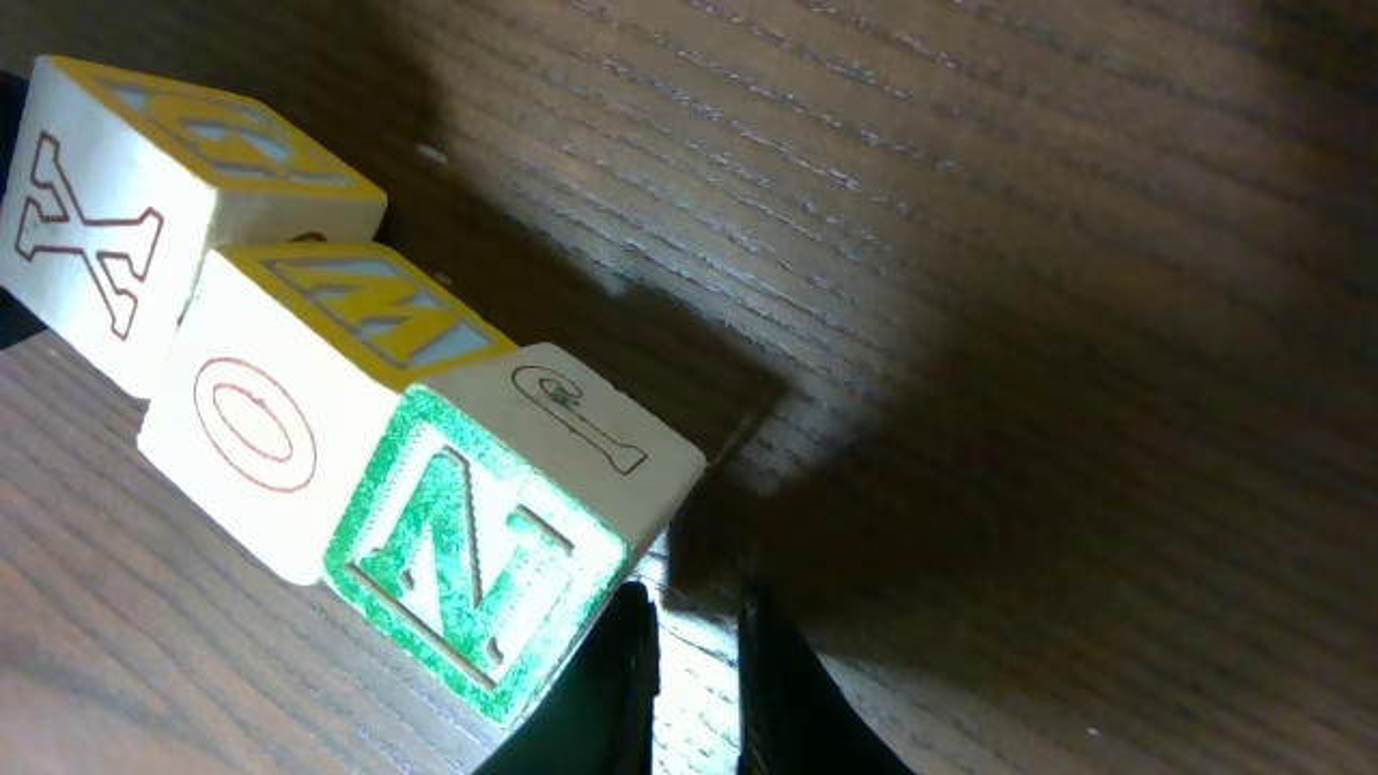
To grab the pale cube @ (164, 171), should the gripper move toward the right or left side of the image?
Left
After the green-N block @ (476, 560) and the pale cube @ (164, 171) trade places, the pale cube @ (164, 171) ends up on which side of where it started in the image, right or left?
Right
